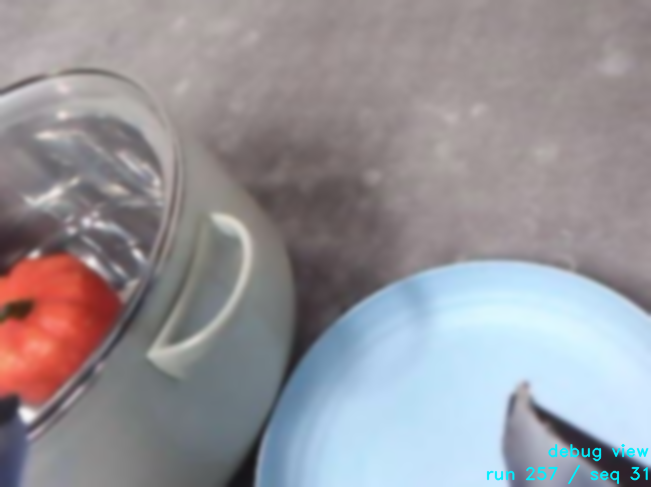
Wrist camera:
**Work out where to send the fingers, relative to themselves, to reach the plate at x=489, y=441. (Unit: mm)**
The move is 102 millimetres to the right, 140 millimetres down and 201 millimetres forward.

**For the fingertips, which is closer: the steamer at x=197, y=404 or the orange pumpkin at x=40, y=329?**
My pick is the steamer.

